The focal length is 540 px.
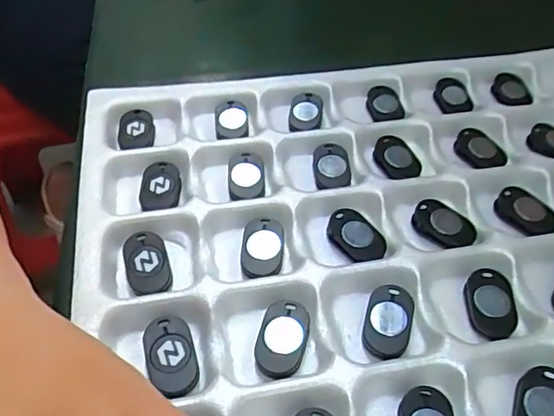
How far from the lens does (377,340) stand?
20.1 centimetres

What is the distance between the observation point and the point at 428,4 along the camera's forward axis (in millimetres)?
459

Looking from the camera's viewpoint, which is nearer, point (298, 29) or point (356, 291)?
point (356, 291)

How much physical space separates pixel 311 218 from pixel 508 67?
16.5 centimetres

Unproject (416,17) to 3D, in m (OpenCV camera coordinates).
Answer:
(0.123, -0.168, 0.472)

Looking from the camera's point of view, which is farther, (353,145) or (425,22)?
(425,22)

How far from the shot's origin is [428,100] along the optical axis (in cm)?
31.9

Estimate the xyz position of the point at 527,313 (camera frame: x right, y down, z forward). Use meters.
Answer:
(0.099, 0.042, 0.211)

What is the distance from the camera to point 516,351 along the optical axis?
196 mm

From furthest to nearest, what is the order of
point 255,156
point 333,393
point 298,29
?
1. point 298,29
2. point 255,156
3. point 333,393

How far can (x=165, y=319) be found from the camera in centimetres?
20.1

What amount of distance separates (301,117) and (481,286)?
0.428 ft

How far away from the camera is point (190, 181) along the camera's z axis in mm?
261

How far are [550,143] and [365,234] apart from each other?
0.121 metres

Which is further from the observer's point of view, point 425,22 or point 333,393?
point 425,22

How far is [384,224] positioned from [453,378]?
77mm

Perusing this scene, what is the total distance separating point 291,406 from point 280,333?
2.8 centimetres

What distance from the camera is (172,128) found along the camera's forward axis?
0.301 m

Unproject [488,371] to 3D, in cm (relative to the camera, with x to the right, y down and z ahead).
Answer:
(7.7, 6.0, 19.5)

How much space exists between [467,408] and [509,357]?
0.089 ft

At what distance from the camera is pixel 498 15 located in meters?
0.471

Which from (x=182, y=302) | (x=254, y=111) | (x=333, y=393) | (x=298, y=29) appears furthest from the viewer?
(x=298, y=29)

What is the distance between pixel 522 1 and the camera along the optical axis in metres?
0.462
